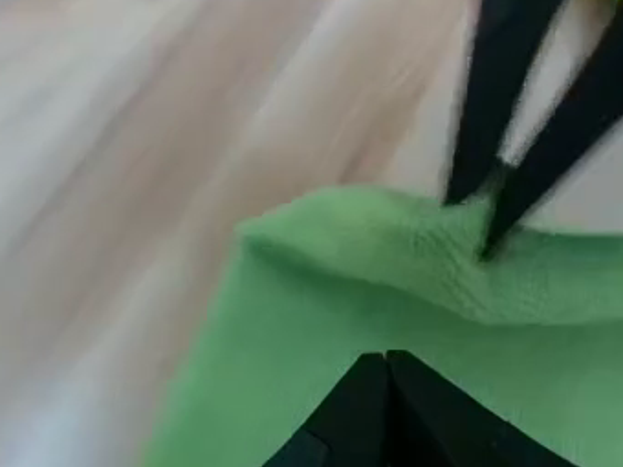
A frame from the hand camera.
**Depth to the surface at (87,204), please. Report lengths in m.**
0.163

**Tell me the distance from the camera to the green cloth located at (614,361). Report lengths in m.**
0.157

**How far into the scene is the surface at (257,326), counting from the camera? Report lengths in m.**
0.152

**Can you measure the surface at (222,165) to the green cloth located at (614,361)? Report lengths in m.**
0.123

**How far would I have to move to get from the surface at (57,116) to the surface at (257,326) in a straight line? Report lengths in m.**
0.085

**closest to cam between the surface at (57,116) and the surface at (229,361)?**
surface at (229,361)

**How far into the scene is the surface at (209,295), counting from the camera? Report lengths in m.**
0.157

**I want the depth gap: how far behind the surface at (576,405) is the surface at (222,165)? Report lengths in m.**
0.023

